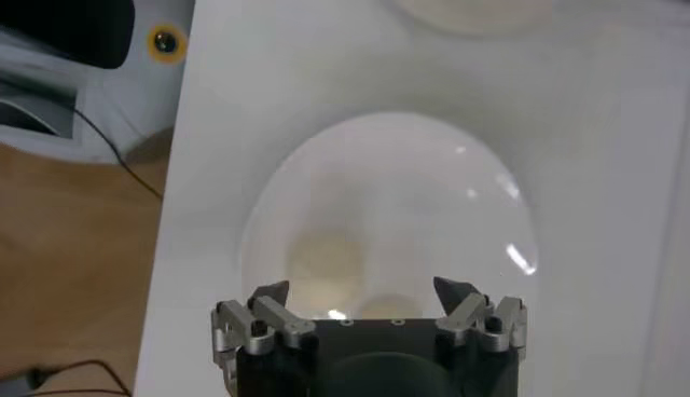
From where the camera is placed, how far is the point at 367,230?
365mm

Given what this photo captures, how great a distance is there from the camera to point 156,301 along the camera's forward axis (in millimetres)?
336

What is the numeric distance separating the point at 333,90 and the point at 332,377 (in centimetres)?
29.3

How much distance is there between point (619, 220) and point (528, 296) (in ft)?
0.52

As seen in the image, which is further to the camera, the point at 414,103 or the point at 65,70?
the point at 65,70

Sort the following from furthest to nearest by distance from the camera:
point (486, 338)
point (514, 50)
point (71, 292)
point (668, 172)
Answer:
point (71, 292) > point (668, 172) > point (514, 50) > point (486, 338)

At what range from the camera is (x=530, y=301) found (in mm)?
390

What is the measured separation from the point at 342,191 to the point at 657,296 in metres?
0.42

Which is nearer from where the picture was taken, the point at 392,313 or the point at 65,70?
the point at 392,313

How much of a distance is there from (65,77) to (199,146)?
661 millimetres

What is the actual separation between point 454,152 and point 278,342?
27.8 cm

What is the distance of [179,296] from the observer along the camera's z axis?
340 millimetres

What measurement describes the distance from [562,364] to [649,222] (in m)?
0.20

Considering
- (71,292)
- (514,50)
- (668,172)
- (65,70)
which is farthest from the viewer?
(71,292)

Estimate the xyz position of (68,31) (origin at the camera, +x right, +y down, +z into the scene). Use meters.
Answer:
(-0.578, -0.358, 0.728)

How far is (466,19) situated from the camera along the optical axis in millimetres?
370

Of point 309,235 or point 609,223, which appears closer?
point 309,235

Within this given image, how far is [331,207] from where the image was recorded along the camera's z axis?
35.5cm

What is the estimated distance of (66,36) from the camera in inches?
28.69

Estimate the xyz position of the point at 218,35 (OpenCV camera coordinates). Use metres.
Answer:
(-0.125, -0.164, 0.340)

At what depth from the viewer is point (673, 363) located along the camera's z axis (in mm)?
433

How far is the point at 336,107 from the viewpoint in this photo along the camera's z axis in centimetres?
36.1

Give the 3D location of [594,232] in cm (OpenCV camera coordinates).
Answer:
(29.5, 3.3, 42.1)
